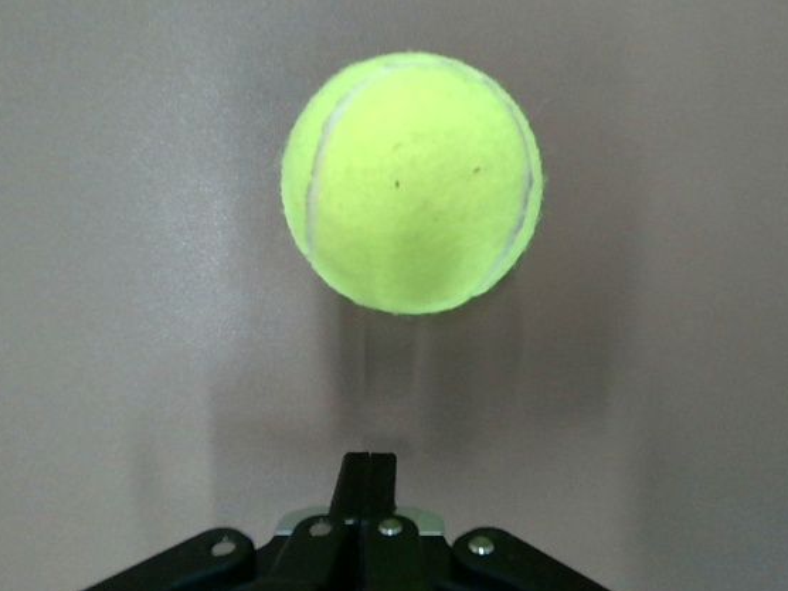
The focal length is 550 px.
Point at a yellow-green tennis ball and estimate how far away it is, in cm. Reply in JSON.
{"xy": [413, 175], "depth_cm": 10.4}
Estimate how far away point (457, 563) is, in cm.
10.8
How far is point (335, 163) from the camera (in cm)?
10.7
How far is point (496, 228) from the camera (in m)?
0.110
